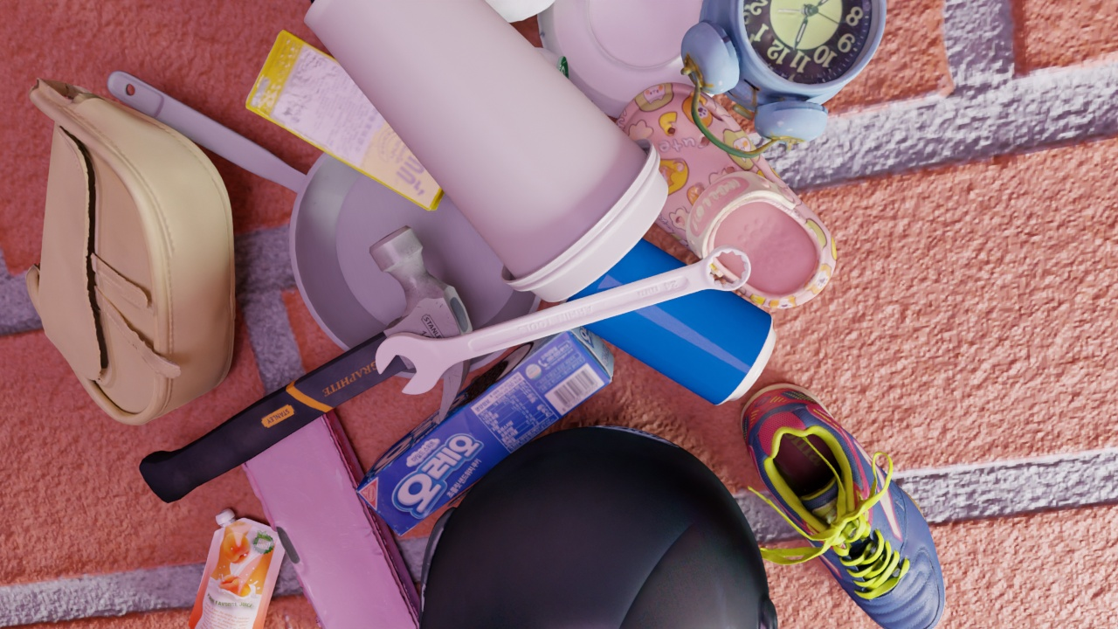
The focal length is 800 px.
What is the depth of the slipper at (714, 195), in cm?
56.6
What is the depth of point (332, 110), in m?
0.554
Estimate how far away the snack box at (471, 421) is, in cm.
64.2
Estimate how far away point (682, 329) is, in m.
0.552
